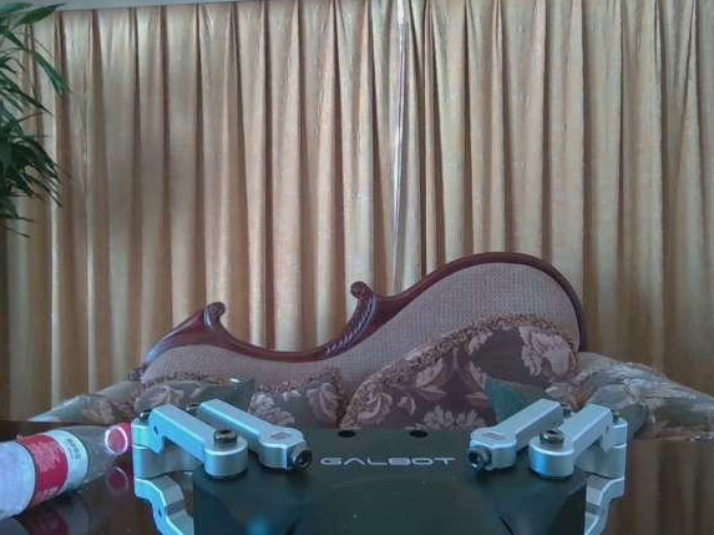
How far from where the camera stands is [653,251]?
2.275 metres

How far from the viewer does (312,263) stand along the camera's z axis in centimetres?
239.4

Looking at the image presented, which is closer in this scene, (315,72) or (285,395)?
(285,395)

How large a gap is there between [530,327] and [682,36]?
178.5 cm

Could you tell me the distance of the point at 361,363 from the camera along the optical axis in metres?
1.754

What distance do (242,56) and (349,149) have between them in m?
0.716

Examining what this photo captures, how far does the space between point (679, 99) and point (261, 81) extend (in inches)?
78.37

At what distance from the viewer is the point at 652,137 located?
229.4 centimetres

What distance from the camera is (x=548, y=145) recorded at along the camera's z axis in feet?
7.698

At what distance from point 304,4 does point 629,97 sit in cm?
162.3

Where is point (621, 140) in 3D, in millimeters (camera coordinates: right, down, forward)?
(1245, -600, 2318)

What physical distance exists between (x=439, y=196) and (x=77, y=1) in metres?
2.017

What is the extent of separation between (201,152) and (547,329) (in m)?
1.822

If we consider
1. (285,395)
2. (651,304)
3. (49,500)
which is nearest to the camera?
(49,500)

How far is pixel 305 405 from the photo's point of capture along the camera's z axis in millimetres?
1567

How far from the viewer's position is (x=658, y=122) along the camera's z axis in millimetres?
2292

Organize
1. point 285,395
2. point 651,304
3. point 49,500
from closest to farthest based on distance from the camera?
point 49,500
point 285,395
point 651,304

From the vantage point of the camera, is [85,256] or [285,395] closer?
[285,395]

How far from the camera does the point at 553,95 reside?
2341mm

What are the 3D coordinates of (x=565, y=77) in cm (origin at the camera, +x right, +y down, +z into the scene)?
(98.6, -89.9, 233.1)

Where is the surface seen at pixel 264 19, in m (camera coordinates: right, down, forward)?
(-0.456, -1.227, 2.407)

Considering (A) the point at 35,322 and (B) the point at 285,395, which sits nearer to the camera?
(B) the point at 285,395

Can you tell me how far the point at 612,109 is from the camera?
90.94 inches
